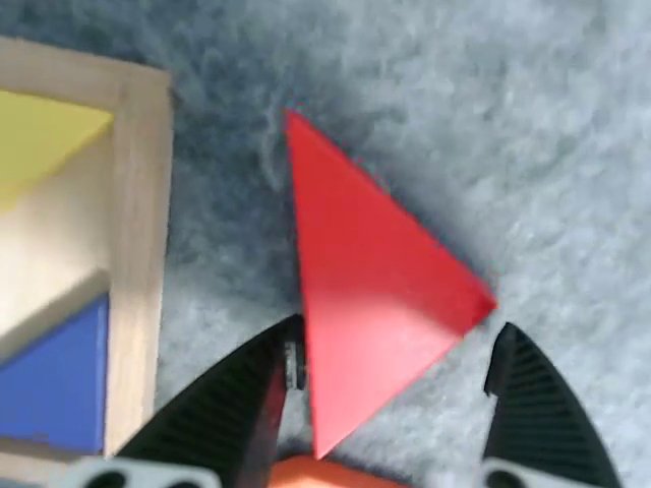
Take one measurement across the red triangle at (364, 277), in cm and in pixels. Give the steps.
True size ≈ 3.9 cm
Edges: (301, 284), (468, 268)
Size in pixels = √((468 − 301)² + (284 − 268)²) = 168 px
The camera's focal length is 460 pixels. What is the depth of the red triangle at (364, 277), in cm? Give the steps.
Depth = focal length × true size ÷ size in pixels = 460 × 3.9 ÷ 168 = 10.7 cm
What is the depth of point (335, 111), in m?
0.106
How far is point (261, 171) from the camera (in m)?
0.111
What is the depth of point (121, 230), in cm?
10.8
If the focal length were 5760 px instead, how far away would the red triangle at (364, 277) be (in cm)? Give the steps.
Depth = focal length × true size ÷ size in pixels = 5760 × 3.9 ÷ 168 = 133.7 cm
